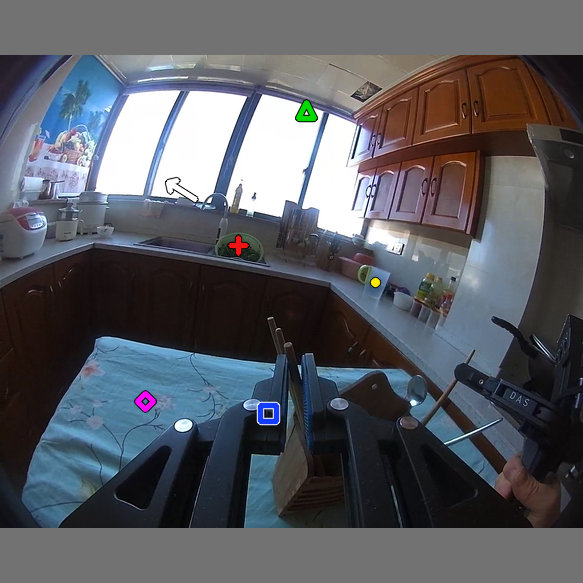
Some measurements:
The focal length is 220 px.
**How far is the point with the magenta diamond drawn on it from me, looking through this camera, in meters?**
0.24 metres

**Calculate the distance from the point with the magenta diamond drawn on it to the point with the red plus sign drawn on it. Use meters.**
1.25 metres

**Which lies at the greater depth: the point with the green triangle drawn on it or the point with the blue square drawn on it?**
The point with the green triangle drawn on it

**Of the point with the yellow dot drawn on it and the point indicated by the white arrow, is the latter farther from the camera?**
Yes

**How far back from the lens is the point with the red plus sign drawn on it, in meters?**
1.38 metres

